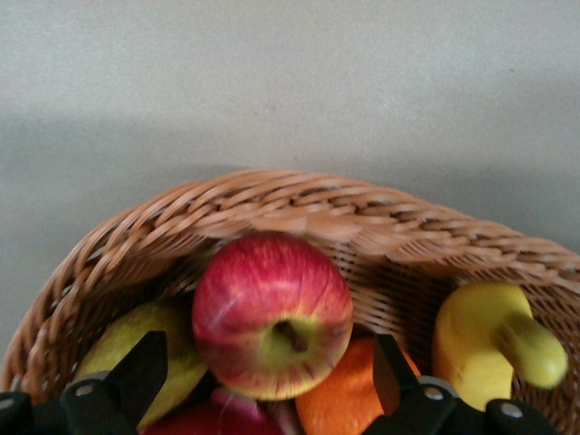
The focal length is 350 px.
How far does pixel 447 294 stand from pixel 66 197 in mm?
219

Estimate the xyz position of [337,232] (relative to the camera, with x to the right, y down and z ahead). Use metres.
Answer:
(0.020, 0.005, 0.156)

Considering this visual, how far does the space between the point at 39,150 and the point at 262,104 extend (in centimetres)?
12.0

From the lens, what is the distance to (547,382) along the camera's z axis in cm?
11.2

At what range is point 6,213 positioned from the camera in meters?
0.191

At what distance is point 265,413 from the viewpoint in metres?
0.175

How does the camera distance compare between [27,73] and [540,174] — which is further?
[540,174]

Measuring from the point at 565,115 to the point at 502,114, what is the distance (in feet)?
0.119

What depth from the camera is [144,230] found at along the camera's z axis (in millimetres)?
133

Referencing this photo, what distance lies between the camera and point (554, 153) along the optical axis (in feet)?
0.647

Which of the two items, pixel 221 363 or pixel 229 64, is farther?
pixel 229 64

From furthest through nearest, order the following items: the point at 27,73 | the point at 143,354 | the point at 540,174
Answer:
1. the point at 540,174
2. the point at 27,73
3. the point at 143,354

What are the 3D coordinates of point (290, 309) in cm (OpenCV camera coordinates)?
(-0.1, 3.3, 13.1)

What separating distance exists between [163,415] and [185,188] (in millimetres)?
110

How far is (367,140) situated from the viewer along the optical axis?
0.623 ft

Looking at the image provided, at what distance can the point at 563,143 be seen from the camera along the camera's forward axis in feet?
0.643

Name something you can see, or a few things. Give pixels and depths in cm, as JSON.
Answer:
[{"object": "orange fruit", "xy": [340, 400], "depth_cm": 15.8}, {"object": "apple", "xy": [272, 313], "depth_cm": 13.1}]

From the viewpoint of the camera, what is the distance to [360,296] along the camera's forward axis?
20.2cm
